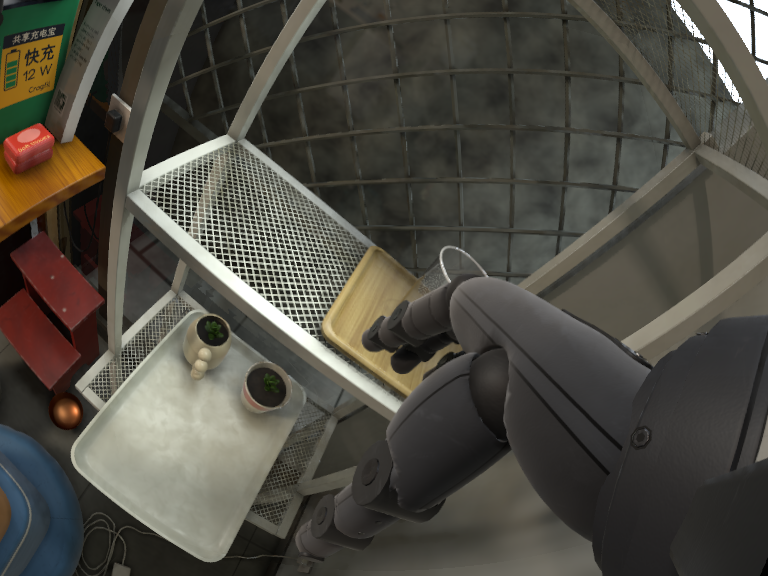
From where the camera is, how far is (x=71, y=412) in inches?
35.21

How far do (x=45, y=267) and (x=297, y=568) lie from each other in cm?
124.2

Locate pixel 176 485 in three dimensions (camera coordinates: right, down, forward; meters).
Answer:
(-0.385, 0.366, 0.521)

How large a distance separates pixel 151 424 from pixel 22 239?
3.000 feet

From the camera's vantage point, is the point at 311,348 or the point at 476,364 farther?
the point at 311,348

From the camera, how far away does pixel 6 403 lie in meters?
0.719

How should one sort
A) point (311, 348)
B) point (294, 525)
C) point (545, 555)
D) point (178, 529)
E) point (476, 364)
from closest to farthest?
point (476, 364)
point (311, 348)
point (545, 555)
point (178, 529)
point (294, 525)

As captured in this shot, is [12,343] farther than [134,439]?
Yes

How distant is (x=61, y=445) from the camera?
0.807 metres

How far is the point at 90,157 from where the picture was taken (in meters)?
0.548

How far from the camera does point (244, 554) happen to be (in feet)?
3.300

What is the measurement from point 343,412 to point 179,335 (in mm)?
417

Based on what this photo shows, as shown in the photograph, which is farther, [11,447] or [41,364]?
[41,364]

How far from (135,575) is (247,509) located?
2.618 feet

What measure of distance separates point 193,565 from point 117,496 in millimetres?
775

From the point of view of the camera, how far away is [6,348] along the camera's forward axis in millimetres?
804

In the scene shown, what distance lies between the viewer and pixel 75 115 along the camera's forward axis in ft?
1.606

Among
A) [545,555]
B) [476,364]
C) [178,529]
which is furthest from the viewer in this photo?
[178,529]

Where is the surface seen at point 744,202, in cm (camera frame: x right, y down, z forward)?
(54.1, -12.8, 33.4)

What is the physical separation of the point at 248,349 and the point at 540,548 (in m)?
0.711

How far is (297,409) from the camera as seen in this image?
0.769 m

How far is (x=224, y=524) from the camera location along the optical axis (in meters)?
0.531

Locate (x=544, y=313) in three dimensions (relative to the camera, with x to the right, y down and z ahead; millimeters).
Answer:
(41, 7, 87)
